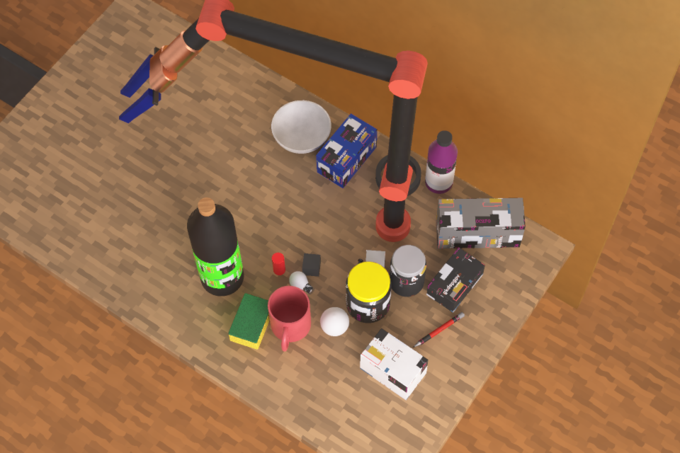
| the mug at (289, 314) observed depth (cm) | 249 |
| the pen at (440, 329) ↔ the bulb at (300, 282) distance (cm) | 29 |
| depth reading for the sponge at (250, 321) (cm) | 244 |
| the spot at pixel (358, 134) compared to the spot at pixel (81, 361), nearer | spot at pixel (358, 134) |
